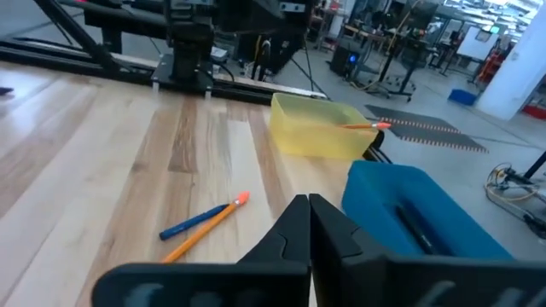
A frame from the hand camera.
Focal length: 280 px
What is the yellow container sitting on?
The yellow container is sitting on a wooden tabletop.

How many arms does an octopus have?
An octopus has eight arms.

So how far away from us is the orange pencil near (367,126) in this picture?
519 mm

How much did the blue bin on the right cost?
Can't tell from a photo

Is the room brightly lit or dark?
Brightly lit

